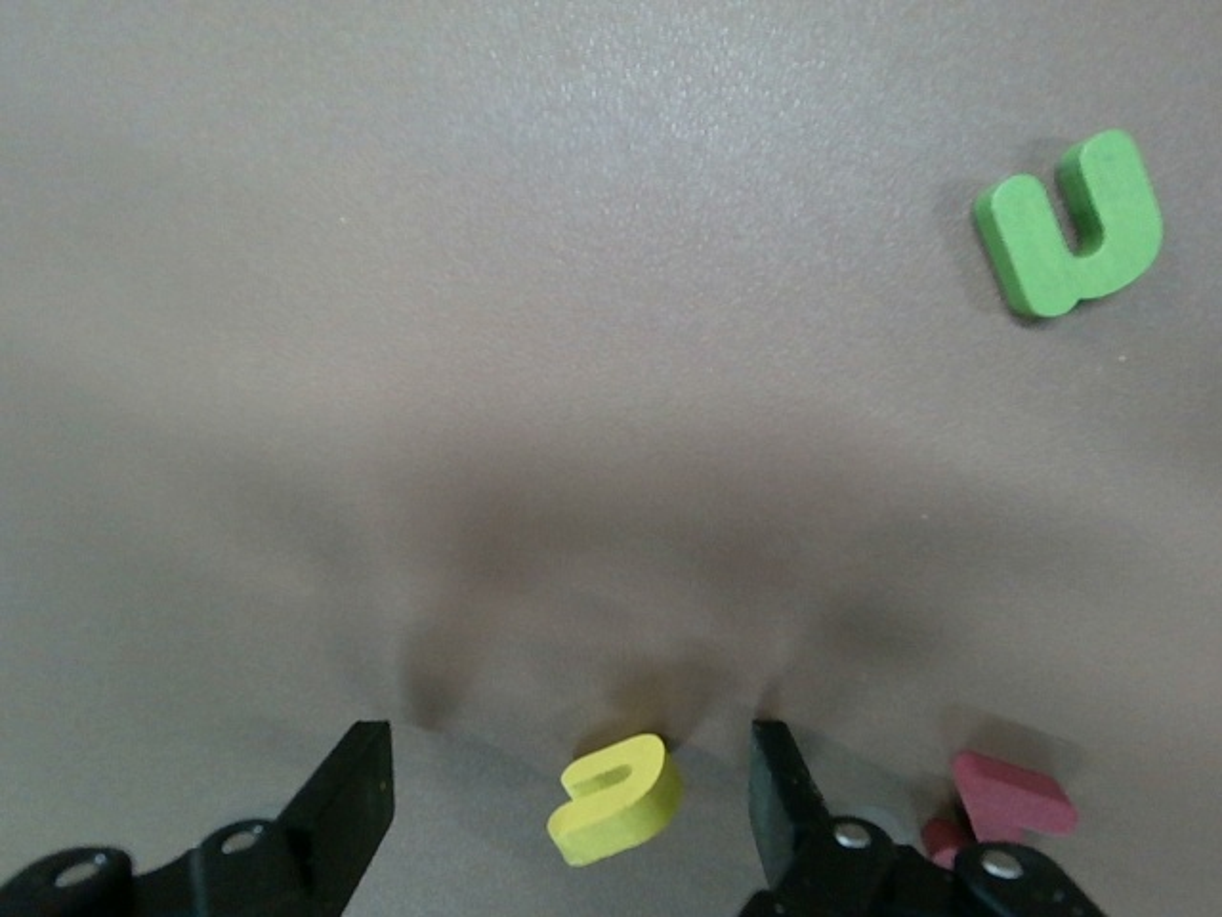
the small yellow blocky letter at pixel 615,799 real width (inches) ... 1.0
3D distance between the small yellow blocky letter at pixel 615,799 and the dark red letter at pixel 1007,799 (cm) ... 7.3
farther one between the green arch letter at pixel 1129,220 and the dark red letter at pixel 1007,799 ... dark red letter
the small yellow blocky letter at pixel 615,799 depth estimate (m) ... 0.134
